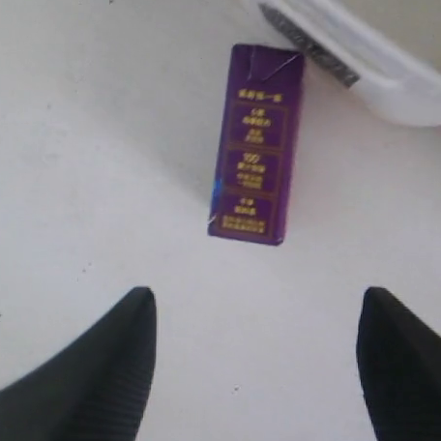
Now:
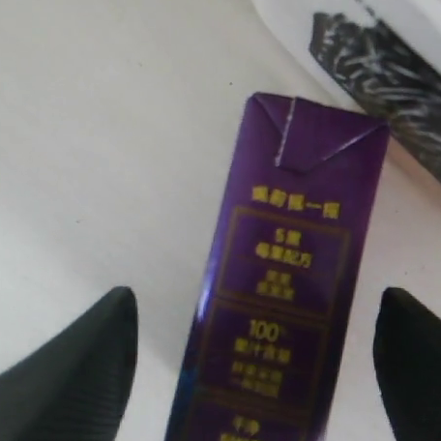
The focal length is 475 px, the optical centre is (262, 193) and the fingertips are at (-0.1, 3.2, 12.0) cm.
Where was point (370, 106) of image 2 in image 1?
[299, 47]
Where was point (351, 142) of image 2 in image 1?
[284, 64]
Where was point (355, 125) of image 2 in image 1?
[285, 56]
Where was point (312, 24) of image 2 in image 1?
[259, 8]
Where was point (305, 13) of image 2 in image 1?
[255, 2]
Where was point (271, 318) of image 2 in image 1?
[254, 151]
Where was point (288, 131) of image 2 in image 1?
[253, 62]
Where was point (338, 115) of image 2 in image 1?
[276, 52]
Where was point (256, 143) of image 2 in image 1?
[238, 68]
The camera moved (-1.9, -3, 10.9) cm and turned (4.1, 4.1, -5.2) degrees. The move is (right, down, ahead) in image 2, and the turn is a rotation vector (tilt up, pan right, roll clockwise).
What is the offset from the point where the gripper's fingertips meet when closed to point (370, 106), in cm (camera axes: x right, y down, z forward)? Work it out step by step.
In image 1: (299, 47)
Lens distortion: small
Corrected for the turn = (299, 47) rotated by (-4.1, -4.1, 5.2) degrees = (276, 86)
Shift in x = 276 - 370 = -94 px
Pixels from centre = 276 - 262 = 14 px
Depth = (focal length × move right - pixels from centre × move ahead) / shift = (475 × (-1.9) - 14 × 10.9) / (-94) = (-902.5 - 152.6) / (-94) = -1055.1 / (-94) = 11.2 cm
Right of the camera = (x - centre x) × depth / focal length = (370 - 262) × 11.2 / 475 = 2.5 cm
Down from the camera = (y - centre y) × depth / focal length = (106 - 193) × 11.2 / 475 = -2.1 cm
Offset = (right, down, depth) - fingertips = (2.5, -2.1, 11.2) - (-0.1, 3.2, 12.0) = (2.6, -5.3, -0.8) cm
Between the fingers? no
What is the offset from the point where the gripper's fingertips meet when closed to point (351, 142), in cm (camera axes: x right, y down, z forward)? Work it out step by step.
In image 1: (284, 64)
Lens distortion: small
Corrected for the turn = (284, 64) rotated by (-4.1, -4.1, 5.2) degrees = (260, 101)
Shift in x = 260 - 351 = -91 px
Pixels from centre = 260 - 262 = -2 px
Depth = (focal length × move right - pixels from centre × move ahead) / shift = (475 × (-1.9) - (-2) × 10.9) / (-91) = (-902.5 - (-21.8)) / (-91) = -880.7 / (-91) = 9.7 cm
Right of the camera = (x - centre x) × depth / focal length = (351 - 262) × 9.7 / 475 = 1.8 cm
Down from the camera = (y - centre y) × depth / focal length = (142 - 193) × 9.7 / 475 = -1.0 cm
Offset = (right, down, depth) - fingertips = (1.8, -1.0, 9.7) - (-0.1, 3.2, 12.0) = (1.9, -4.2, -2.3) cm
Between the fingers? no
